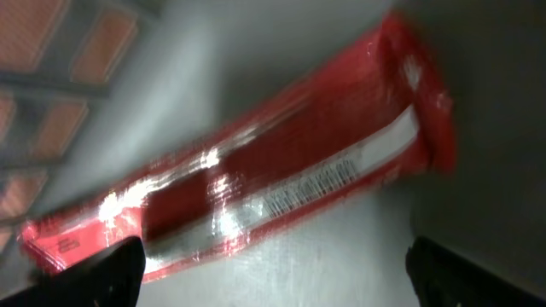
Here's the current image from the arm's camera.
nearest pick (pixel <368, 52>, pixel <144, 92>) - pixel <368, 52>
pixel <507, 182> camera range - 3.7 inches
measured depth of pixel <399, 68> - 3.5 inches
